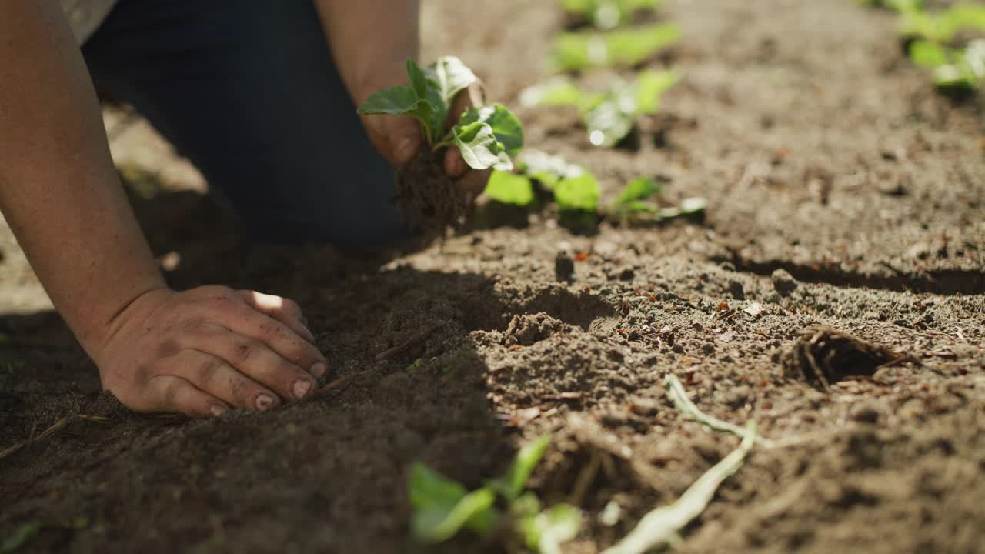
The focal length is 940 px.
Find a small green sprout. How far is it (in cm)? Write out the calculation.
Pixel: (482, 509)
Endpoints: (412, 502), (579, 514)
Size in the image = √((579 - 412)² + (514 - 502)²) = 167 px
Physical size ≈ 9.6 cm
Depth = focal length × physical size / size in the image = 940 × 9.6 / 167 = 54.0 cm
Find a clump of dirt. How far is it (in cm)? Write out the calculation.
Pixel: (833, 357)
Endpoints: (782, 358), (903, 356)
Size in the image = √((903 - 782)² + (358 - 356)²) = 121 px
Physical size ≈ 8.6 cm
Depth = focal length × physical size / size in the image = 940 × 8.6 / 121 = 66.8 cm
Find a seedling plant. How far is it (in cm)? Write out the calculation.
Pixel: (584, 192)
Endpoints: (492, 176), (702, 212)
Size in the image = √((702 - 492)² + (212 - 176)²) = 213 px
Physical size ≈ 21.8 cm
Depth = focal length × physical size / size in the image = 940 × 21.8 / 213 = 96.2 cm
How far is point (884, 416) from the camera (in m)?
0.604
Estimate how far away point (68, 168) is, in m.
0.691
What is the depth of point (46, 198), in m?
0.685
